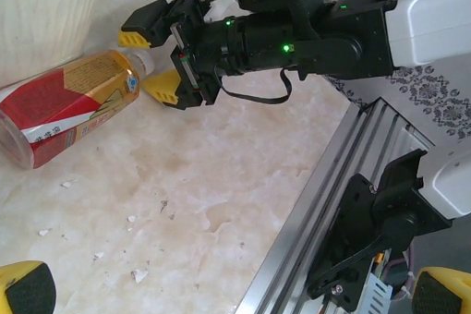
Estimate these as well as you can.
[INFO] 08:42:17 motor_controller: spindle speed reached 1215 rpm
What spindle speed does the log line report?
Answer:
The log reports a spindle speed of 1215 rpm.
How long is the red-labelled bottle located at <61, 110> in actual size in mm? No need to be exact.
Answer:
148 millimeters
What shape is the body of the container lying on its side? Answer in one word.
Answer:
Cylindrical
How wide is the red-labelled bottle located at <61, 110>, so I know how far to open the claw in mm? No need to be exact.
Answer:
70 millimeters
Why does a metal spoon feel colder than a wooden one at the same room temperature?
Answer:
Metal conducts heat away from your hand faster than wood does.
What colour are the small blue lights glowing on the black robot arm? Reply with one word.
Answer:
Green
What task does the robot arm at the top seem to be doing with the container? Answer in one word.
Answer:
Grasping
